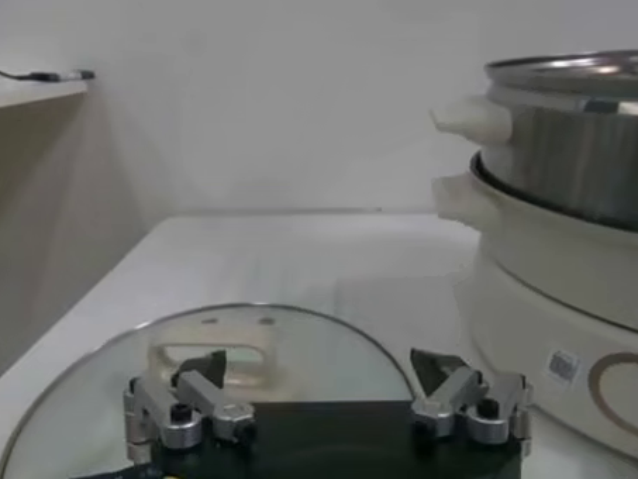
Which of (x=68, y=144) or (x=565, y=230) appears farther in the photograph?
(x=68, y=144)

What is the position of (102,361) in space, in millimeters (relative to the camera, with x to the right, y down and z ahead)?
(-183, 103, 378)

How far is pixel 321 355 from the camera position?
0.380 m

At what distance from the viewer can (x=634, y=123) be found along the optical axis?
0.220m

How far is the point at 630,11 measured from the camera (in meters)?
0.579

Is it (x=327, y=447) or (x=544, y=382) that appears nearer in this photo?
(x=327, y=447)

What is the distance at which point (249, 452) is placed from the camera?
0.470ft

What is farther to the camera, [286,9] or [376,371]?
[286,9]

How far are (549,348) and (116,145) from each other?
0.630m

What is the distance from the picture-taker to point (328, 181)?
0.686 metres

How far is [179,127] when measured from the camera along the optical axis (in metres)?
0.668

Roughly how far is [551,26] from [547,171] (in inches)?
16.78

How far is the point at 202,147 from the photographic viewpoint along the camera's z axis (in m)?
0.677

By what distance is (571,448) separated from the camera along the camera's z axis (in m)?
0.291

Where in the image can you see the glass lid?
[265,355]

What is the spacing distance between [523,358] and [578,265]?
8.2 centimetres

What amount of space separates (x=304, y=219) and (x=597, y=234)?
0.469 m

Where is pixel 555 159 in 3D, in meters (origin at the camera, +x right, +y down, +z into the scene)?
(0.129, -0.044, 0.260)
